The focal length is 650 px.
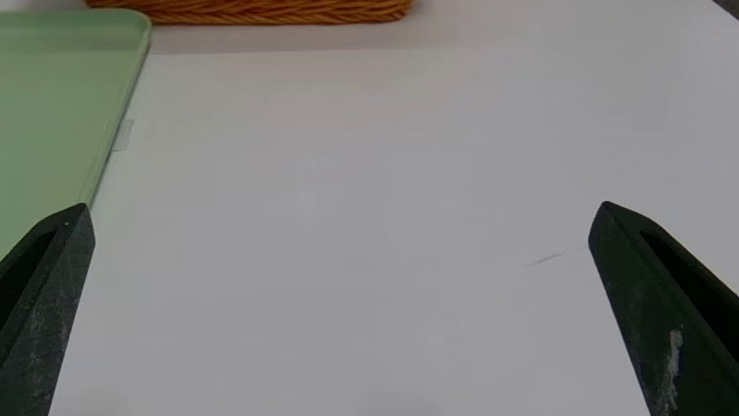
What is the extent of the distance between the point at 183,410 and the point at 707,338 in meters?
0.170

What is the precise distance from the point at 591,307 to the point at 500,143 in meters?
0.116

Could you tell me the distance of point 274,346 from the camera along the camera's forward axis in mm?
235

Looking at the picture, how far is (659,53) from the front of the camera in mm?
444

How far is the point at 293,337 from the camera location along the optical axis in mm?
239

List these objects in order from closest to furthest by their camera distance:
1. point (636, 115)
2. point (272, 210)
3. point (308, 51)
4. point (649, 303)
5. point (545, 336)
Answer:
1. point (649, 303)
2. point (545, 336)
3. point (272, 210)
4. point (636, 115)
5. point (308, 51)

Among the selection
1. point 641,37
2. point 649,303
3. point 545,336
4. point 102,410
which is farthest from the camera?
point 641,37

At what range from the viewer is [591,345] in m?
0.247

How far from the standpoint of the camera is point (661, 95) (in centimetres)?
40.0

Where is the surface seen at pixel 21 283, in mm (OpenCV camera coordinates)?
(-51, 11, 88)

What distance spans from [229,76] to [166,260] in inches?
6.51

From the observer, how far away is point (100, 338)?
23.2 cm

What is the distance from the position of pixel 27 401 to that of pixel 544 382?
188mm

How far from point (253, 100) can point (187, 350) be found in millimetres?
183

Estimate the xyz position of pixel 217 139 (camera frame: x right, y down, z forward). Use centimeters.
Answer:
(-8.1, -3.6, 34.2)

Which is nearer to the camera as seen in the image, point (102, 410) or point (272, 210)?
point (102, 410)

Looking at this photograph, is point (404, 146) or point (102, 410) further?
point (404, 146)

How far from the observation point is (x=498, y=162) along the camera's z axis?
1.107 ft

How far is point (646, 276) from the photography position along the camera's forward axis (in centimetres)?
10.4

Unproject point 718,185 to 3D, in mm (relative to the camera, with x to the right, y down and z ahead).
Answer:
(162, -10, 331)

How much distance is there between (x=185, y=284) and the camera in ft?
0.842

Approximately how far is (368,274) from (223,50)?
0.734ft

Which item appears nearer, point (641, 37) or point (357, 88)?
point (357, 88)
